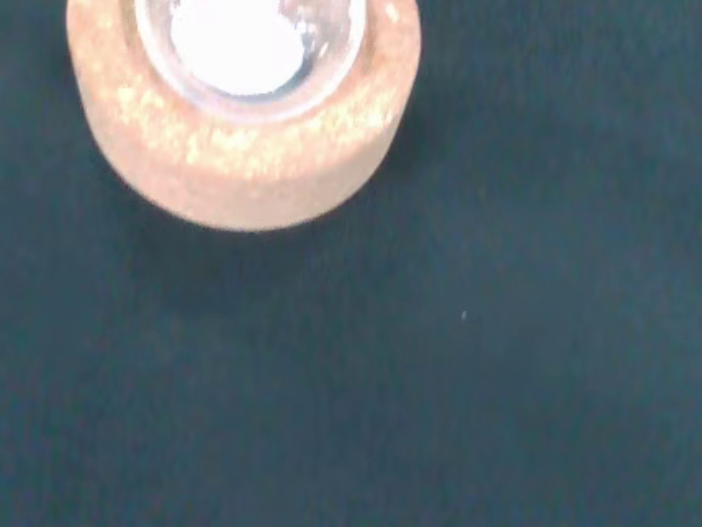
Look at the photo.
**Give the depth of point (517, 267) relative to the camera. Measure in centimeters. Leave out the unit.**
24.9

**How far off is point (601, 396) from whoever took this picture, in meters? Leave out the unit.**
0.241

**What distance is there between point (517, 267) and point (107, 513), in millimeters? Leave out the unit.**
112

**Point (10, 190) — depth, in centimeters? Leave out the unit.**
23.8

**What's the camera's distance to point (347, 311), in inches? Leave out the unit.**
9.4

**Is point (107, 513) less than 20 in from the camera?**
yes

